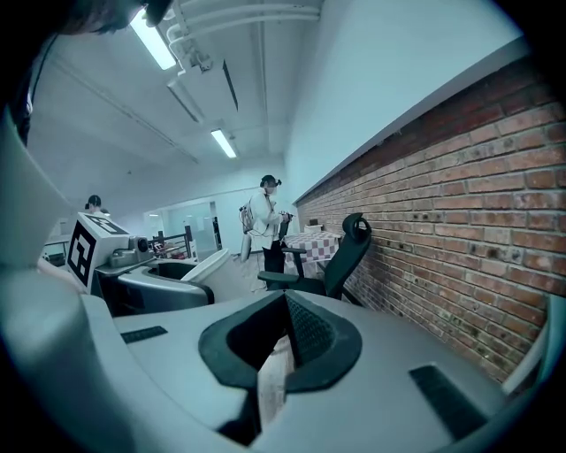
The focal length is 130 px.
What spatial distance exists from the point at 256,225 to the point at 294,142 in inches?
70.36

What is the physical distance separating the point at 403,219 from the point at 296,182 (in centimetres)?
241.2

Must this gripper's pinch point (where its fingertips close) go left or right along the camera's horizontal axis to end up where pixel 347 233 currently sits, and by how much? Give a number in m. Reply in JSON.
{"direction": "right", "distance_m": 0.449}

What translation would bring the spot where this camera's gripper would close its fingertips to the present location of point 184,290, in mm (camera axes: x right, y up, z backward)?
(-73, 2, 23)

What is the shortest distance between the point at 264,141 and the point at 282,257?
10.343ft

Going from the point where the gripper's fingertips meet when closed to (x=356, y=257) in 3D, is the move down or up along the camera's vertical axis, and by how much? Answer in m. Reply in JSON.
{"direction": "down", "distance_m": 0.121}

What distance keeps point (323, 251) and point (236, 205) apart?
341.7 cm

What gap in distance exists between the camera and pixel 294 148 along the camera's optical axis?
97.04 inches

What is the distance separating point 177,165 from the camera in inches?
147.66

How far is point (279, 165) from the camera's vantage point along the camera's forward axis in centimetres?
403.3

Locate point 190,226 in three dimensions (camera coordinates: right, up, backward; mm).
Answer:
(-3308, -59, -4071)

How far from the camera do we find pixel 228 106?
149.4 centimetres

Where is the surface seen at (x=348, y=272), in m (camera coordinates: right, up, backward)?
(0.348, -0.263, -0.690)

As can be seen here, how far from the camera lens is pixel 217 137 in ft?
7.373

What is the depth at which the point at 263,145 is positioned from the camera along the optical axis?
3483mm

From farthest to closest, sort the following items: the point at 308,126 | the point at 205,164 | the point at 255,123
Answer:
the point at 205,164
the point at 255,123
the point at 308,126

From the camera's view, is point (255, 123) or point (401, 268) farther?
point (255, 123)

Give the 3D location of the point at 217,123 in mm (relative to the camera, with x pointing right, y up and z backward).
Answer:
(-1463, 2164, -2252)

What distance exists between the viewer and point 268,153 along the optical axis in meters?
3.940

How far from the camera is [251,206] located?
161.9 centimetres

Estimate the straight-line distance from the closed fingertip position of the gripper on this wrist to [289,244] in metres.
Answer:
1.367

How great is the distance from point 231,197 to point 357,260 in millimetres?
4133

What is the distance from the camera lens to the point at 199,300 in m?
0.088

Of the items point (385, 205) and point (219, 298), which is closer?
point (219, 298)

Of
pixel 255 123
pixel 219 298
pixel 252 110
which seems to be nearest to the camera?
pixel 219 298

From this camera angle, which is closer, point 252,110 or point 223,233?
point 252,110

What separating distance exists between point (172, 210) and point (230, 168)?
262.2 centimetres
